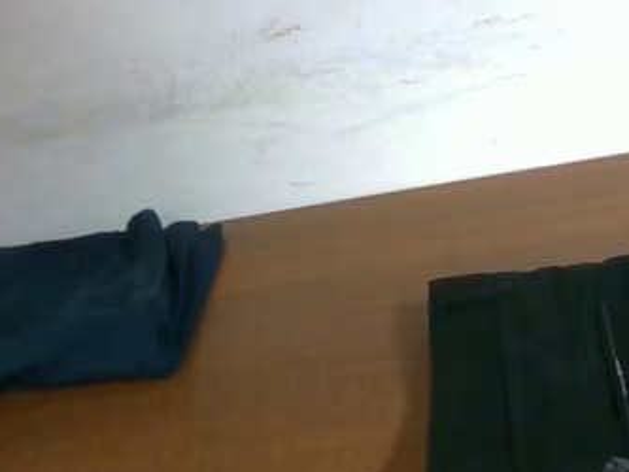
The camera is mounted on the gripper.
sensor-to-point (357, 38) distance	571 millimetres.
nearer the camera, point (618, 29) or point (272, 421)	Point (272, 421).
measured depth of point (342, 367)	395 millimetres.
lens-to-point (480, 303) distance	411 millimetres.
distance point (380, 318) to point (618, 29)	354 millimetres.
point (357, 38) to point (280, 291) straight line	245 millimetres.
